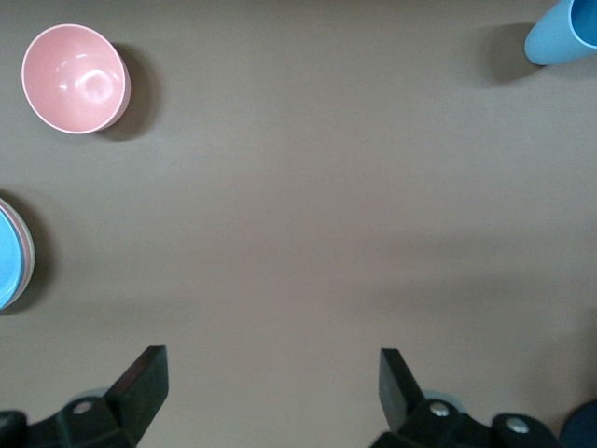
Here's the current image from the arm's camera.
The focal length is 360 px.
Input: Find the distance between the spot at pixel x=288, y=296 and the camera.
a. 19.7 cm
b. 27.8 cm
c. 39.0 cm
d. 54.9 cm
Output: d.
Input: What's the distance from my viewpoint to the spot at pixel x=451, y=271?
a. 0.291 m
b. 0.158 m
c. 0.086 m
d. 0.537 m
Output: d.
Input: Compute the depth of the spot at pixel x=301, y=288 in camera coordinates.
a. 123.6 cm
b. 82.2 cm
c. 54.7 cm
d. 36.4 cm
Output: c.
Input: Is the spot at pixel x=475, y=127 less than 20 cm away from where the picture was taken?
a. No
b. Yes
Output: a.
